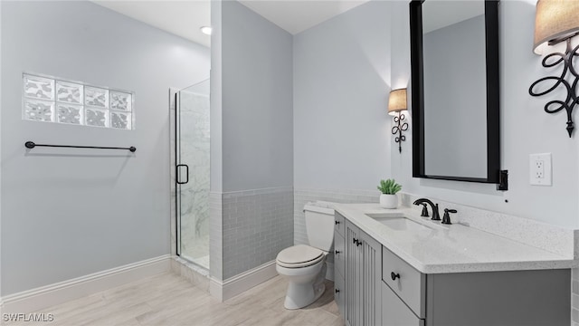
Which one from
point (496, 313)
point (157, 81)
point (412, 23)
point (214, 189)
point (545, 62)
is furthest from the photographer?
point (157, 81)

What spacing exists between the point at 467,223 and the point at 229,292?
189 cm

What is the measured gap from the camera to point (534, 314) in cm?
95

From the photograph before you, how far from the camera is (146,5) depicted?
2449mm

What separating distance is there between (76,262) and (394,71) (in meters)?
3.16

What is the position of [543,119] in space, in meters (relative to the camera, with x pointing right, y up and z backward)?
(1.06, 0.18, -1.11)

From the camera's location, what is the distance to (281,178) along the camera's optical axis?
2877 millimetres

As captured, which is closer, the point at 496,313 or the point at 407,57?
the point at 496,313

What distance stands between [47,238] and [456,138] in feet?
10.2

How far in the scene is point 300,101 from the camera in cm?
297

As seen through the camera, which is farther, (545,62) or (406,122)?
(406,122)

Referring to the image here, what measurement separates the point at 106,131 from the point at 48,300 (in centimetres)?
145

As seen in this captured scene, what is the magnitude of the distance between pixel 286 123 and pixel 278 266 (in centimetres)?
152

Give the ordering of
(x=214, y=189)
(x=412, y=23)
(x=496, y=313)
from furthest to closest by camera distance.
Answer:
(x=214, y=189) → (x=412, y=23) → (x=496, y=313)

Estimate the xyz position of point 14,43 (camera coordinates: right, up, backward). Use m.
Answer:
(-2.07, 0.89, -1.99)

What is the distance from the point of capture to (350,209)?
189cm

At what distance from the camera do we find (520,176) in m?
1.20

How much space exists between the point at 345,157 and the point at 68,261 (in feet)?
8.53

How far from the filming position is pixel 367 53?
2.42m

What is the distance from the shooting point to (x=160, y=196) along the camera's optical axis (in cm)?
288

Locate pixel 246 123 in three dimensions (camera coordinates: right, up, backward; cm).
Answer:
(-41, 37, -251)

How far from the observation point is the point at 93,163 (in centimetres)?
238

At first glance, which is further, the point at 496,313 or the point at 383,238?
the point at 383,238
